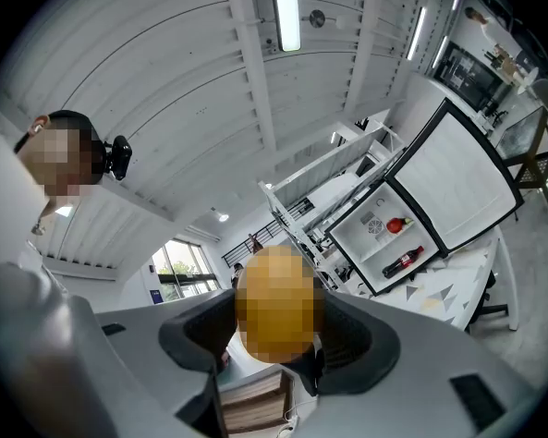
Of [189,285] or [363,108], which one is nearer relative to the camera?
[363,108]

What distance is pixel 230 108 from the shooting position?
129.9 cm

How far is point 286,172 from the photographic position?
5.421m

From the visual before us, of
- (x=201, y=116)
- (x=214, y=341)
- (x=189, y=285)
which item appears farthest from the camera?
(x=189, y=285)

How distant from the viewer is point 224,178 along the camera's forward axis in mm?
2015

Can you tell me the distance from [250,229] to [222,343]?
6983 millimetres

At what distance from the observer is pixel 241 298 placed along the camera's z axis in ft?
0.320

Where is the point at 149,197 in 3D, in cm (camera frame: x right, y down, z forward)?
(-162.4, -28.5, 146.5)

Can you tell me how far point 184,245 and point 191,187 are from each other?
440.2 centimetres

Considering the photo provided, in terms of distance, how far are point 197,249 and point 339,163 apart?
6.398 m

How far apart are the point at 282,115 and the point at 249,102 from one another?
0.583 m

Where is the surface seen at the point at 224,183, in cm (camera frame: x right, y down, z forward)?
(-74.8, -53.3, 200.0)

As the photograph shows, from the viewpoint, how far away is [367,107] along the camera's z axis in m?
2.377

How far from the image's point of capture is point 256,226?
6938mm

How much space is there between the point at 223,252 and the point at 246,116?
648.0 centimetres

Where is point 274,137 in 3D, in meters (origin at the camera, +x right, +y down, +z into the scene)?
(-0.004, -1.131, 1.771)

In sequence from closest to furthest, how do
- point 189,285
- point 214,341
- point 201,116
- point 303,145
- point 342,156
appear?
point 214,341, point 201,116, point 342,156, point 303,145, point 189,285

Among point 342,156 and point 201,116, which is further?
point 342,156

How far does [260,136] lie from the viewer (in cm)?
185.3

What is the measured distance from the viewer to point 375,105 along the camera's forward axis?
240.2 cm

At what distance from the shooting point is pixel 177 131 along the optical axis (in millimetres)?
1156

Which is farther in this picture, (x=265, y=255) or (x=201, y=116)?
(x=201, y=116)

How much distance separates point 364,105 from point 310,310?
13.436 feet
